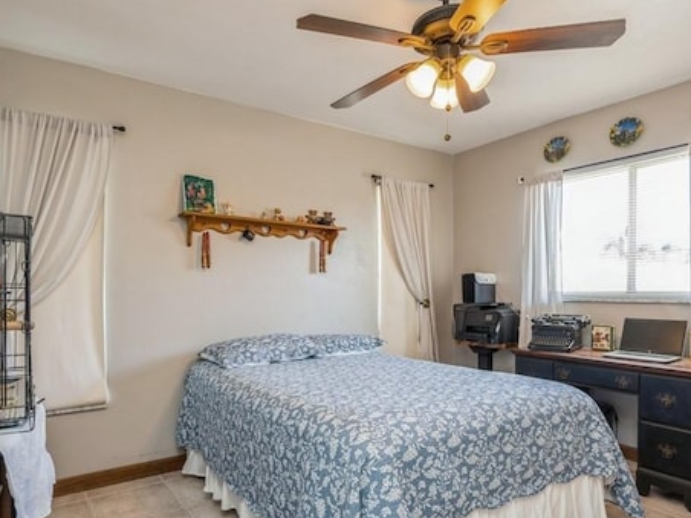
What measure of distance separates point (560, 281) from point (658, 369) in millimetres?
1187

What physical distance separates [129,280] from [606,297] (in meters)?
3.55

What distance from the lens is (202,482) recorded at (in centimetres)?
291

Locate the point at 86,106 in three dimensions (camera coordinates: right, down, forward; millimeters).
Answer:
(-1681, -988, 2903)

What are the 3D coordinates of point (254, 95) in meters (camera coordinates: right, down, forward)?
(-0.68, -1.21, 3.37)

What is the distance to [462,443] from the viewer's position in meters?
1.77

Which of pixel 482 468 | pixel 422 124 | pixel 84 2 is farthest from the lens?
pixel 422 124

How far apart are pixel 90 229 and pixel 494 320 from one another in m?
3.21

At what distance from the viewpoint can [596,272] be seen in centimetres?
371

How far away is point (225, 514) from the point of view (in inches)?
97.6

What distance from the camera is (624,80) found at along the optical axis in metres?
3.17

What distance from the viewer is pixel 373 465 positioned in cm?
152

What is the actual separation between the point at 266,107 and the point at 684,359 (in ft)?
11.3

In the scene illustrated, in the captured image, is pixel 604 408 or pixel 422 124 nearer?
pixel 604 408

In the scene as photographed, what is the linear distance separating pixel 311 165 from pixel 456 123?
1.31 meters

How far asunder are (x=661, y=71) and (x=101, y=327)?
156 inches

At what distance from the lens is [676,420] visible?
271cm

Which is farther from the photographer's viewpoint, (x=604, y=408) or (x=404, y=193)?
(x=404, y=193)

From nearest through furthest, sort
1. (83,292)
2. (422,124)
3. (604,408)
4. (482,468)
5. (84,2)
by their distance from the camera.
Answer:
(482,468) < (84,2) < (83,292) < (604,408) < (422,124)

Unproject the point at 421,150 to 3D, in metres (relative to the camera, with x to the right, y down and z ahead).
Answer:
(0.76, -1.10, 4.69)

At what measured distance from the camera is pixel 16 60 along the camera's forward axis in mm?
2686

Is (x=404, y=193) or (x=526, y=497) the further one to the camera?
(x=404, y=193)

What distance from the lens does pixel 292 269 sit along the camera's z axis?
373 centimetres
